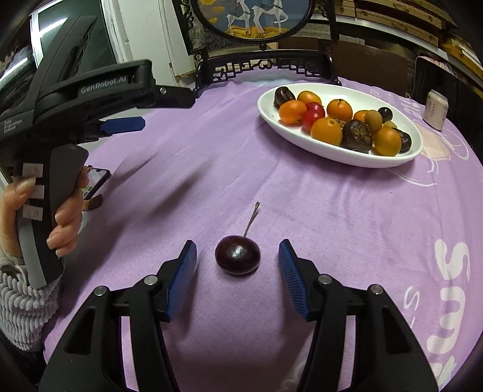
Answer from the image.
The real-world width of the dark red cherry near (237, 253) is close to 3.0 centimetres.
Measured from the camera, the purple cloth near (227, 170) is 20.1 centimetres away.
Of the dark red cherry near (237, 253) and the white oval dish near (361, 101), the shallower in depth is the dark red cherry.
